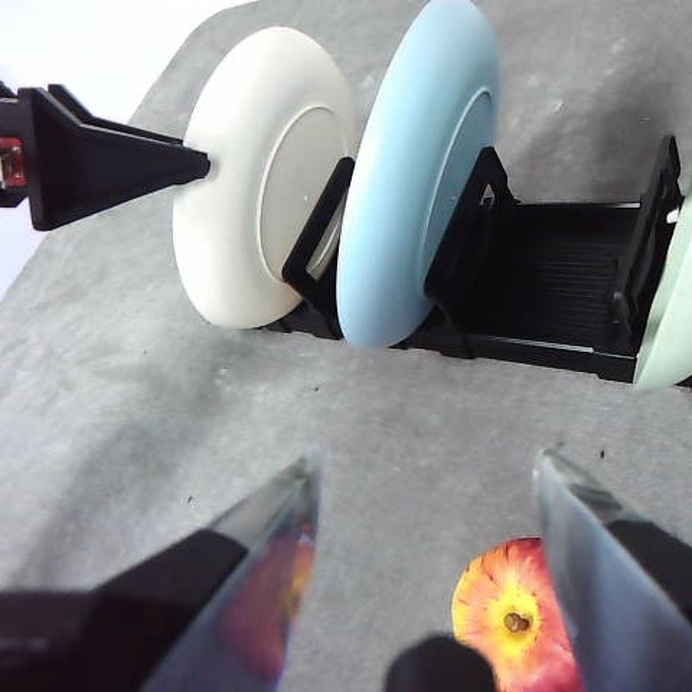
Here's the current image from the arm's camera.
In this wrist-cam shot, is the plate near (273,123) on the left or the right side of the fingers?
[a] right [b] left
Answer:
[b]
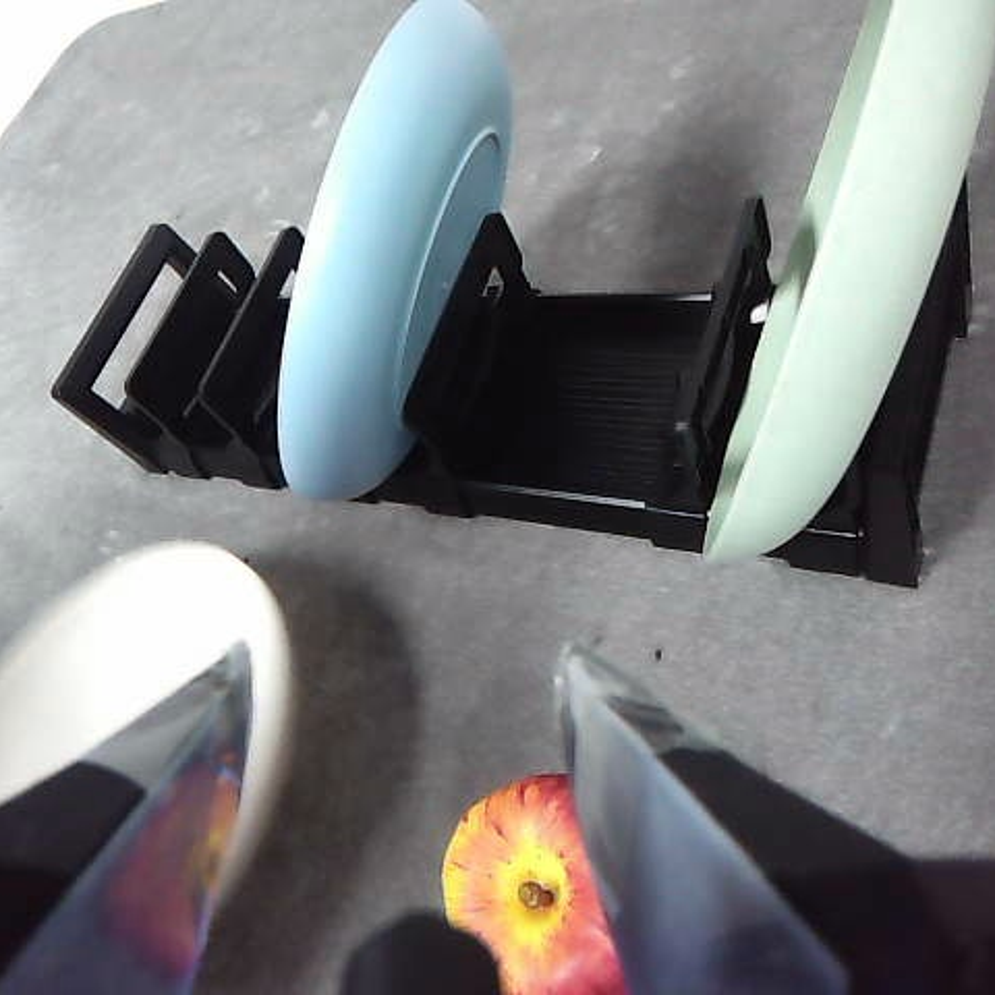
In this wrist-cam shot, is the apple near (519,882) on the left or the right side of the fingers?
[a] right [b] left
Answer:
[a]
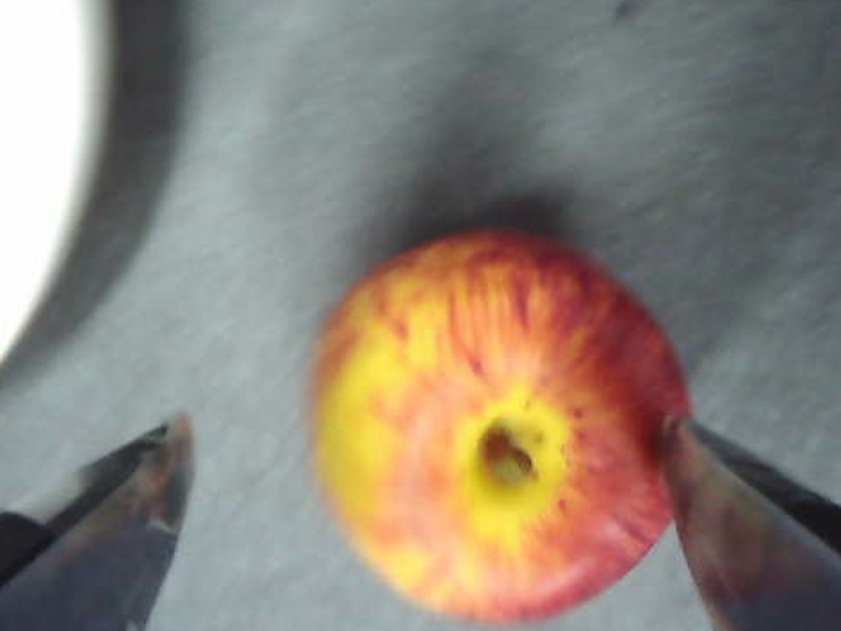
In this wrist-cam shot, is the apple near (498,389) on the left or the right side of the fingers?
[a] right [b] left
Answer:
[a]
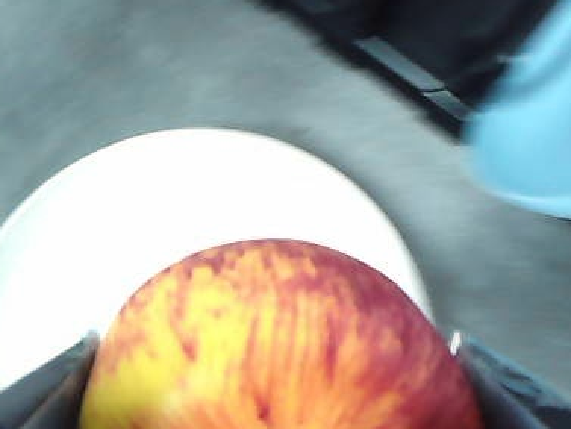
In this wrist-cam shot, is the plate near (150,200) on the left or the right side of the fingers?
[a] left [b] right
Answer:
[a]
